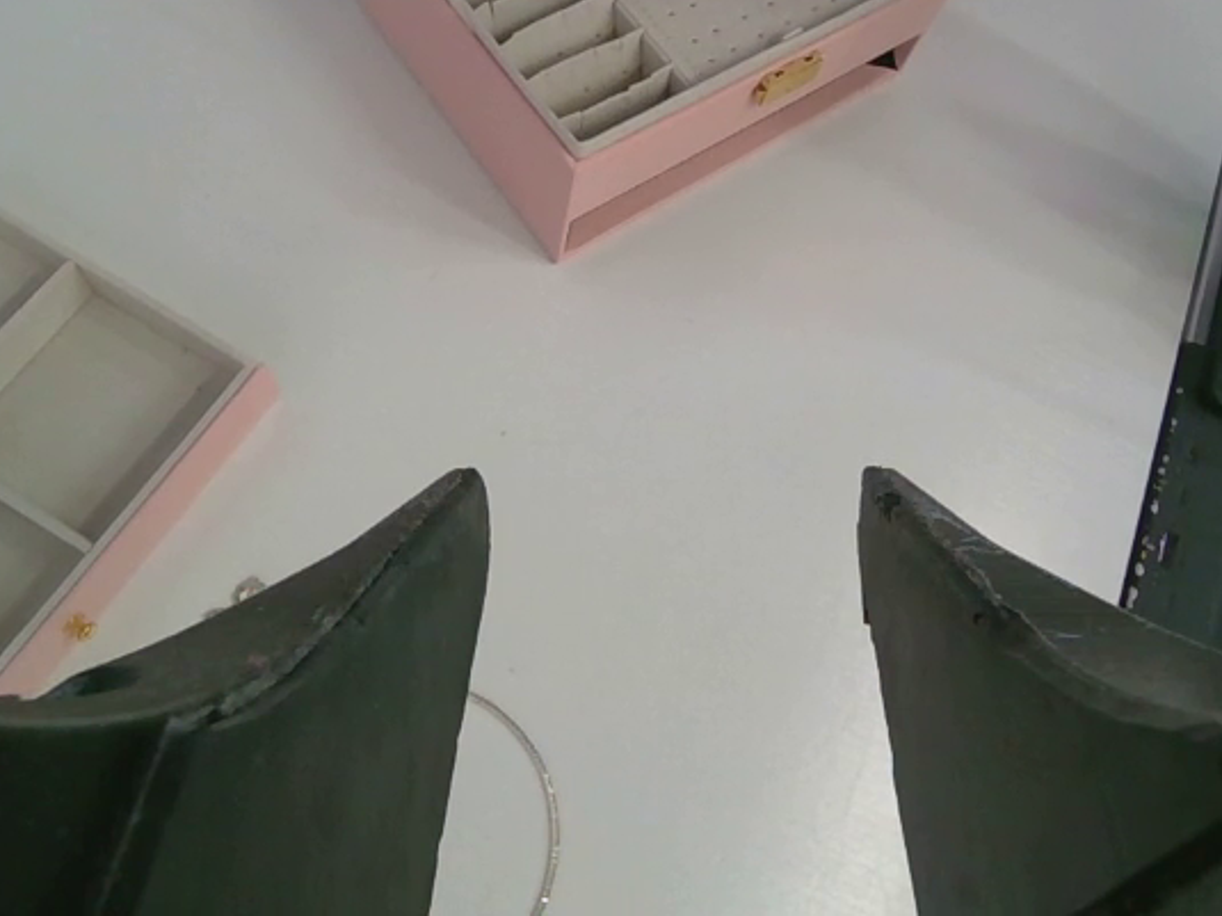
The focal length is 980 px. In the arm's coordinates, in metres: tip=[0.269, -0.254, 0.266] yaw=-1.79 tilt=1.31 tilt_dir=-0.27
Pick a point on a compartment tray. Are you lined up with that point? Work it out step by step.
Compartment tray: pixel (165, 483)
Going straight down, the gripper lands at: (551, 685)
Gap right in the picture ≈ -0.144 m
Gap up in the picture ≈ 0.063 m
Picture right, in the arm's axes = (cos(yaw), sin(yaw)) = (cos(-1.79), sin(-1.79)) = (-0.217, -0.976)
Picture up, in the arm's axes = (-sin(yaw), cos(yaw)) = (0.976, -0.217)
Move = gap right · picture right + gap up · picture up = -0.144 · (-0.217, -0.976) + 0.063 · (0.976, -0.217) = (0.093, 0.127) m
Target = tip + move = (0.269, -0.254) + (0.093, 0.127) = (0.362, -0.127) m
Distance to move = √(0.093² + 0.127²) = 0.157 m
Lined up (within 0.02 m)? 0.157 ≥ 0.02, so no
